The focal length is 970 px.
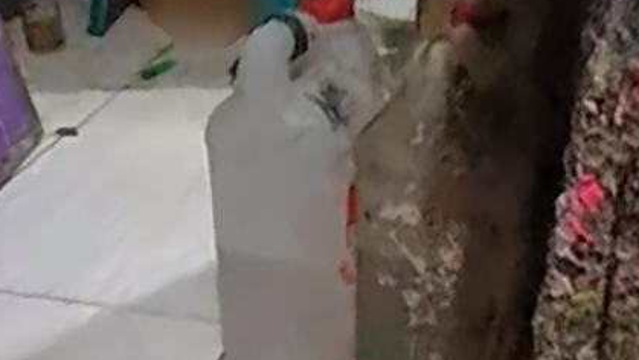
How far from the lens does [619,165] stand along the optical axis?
0.382 metres

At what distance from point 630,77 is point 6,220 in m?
0.889

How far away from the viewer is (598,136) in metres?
0.379

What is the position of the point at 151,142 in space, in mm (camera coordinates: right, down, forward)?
(-225, -50, 1302)

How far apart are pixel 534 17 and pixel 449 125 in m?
0.100

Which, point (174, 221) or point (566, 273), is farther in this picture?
point (174, 221)

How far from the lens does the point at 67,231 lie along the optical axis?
110.8 centimetres

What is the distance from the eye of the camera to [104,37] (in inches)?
65.70

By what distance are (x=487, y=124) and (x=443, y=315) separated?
0.159m

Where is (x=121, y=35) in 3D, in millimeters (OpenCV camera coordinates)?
(-349, -253, 1709)

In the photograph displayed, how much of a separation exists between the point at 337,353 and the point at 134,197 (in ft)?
1.503

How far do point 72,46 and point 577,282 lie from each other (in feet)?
4.469

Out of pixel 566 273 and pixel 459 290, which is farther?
pixel 459 290

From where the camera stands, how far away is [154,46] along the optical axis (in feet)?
5.441

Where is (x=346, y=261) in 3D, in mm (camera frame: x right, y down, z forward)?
(22, 66, 789)

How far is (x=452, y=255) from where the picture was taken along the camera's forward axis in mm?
736

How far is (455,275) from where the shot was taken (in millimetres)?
743

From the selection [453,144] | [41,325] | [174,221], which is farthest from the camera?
[174,221]

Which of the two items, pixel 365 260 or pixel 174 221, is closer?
pixel 365 260

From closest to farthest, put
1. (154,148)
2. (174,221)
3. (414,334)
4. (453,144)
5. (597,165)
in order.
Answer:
(597,165) < (453,144) < (414,334) < (174,221) < (154,148)

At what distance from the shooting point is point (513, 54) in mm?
709

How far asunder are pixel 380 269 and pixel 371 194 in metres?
0.066

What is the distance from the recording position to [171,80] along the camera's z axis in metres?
1.564
